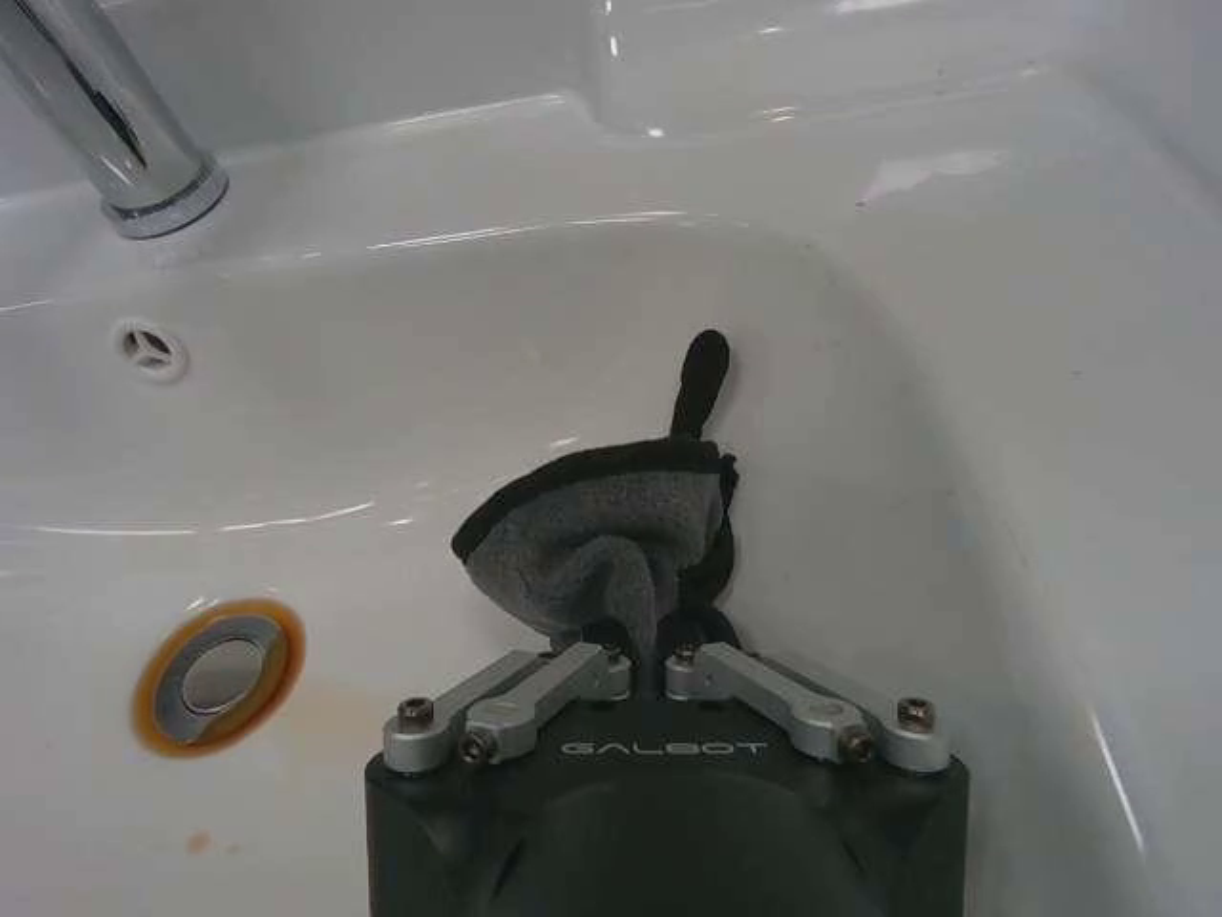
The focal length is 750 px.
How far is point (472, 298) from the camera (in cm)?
27.5
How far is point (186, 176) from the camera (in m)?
0.301
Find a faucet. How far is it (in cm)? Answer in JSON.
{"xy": [73, 67], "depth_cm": 26.2}
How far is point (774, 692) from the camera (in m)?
0.134
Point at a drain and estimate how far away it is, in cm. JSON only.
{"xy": [226, 669], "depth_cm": 31.3}
